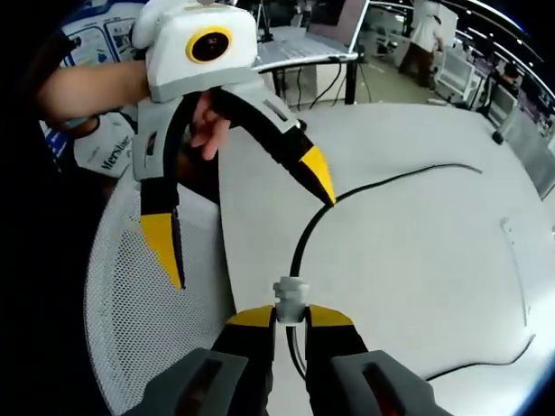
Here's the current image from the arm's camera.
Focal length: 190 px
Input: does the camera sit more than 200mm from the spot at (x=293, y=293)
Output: No
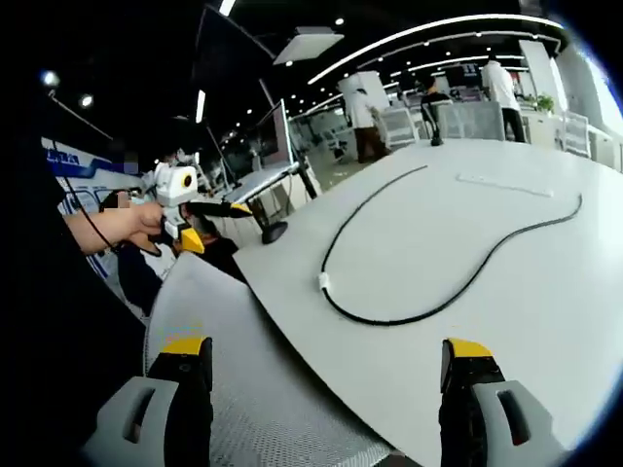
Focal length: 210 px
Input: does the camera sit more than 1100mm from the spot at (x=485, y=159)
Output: No
